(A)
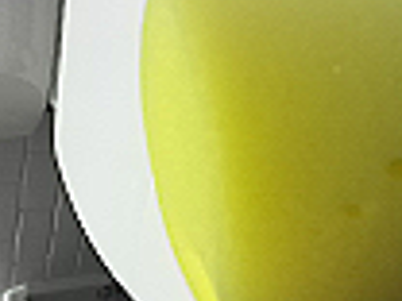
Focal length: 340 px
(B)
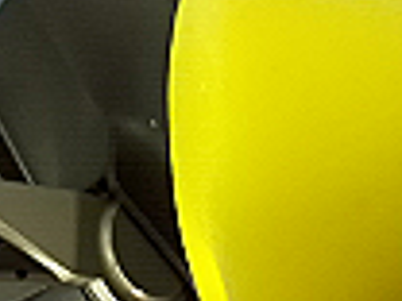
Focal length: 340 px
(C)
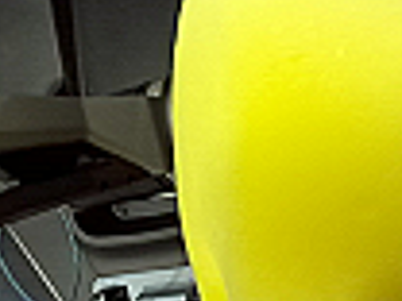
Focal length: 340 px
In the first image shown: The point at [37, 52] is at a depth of 484 mm.
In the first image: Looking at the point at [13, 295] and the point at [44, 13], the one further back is the point at [13, 295].
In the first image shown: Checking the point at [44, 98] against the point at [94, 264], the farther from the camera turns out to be the point at [94, 264].
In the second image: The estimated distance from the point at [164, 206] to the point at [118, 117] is 99 mm.
